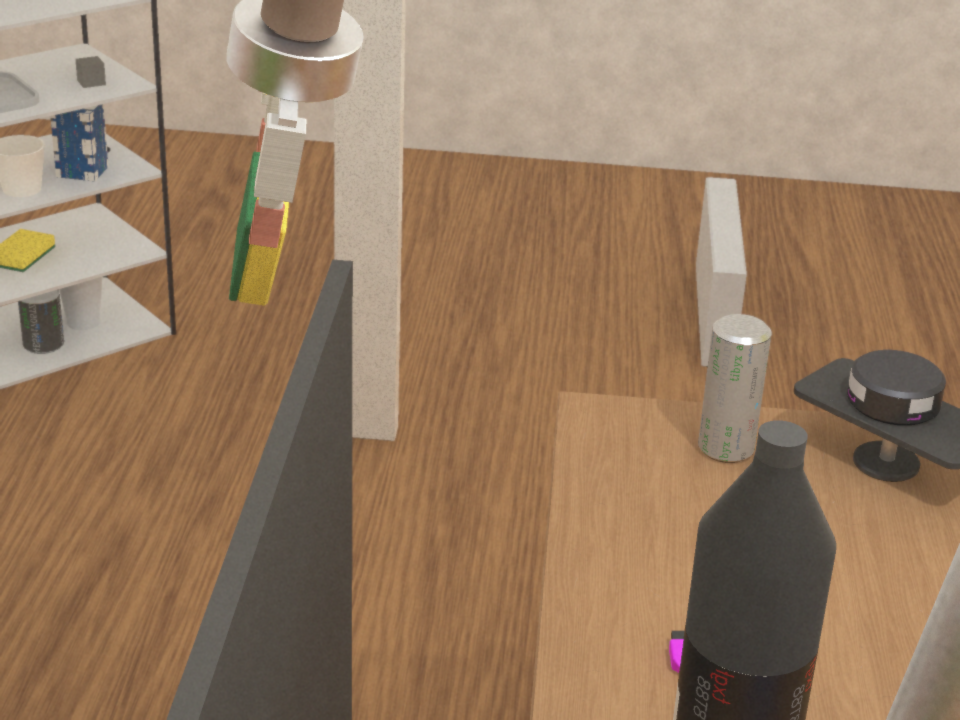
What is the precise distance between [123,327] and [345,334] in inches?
63.64

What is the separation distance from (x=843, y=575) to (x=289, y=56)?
683 mm

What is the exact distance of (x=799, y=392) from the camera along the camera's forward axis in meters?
1.559

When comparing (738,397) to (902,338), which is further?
(902,338)

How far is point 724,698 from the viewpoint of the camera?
1.084 m

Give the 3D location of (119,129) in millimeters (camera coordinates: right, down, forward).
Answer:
(-855, -546, 3966)

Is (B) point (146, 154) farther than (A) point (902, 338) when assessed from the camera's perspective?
Yes

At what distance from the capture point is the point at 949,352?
10.471 feet

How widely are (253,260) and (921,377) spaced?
675mm

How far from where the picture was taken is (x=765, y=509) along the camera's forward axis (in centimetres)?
102.9

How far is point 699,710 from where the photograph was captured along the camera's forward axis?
1.103 meters

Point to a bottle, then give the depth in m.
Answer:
(758, 591), 1.036 m

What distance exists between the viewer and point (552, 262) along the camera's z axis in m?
3.453

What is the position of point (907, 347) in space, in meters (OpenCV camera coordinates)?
(0.818, -0.024, 3.202)

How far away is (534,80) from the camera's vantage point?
3.822 metres

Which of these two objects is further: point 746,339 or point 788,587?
point 746,339

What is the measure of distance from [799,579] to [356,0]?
1.620 metres

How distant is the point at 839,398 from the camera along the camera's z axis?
5.082 ft
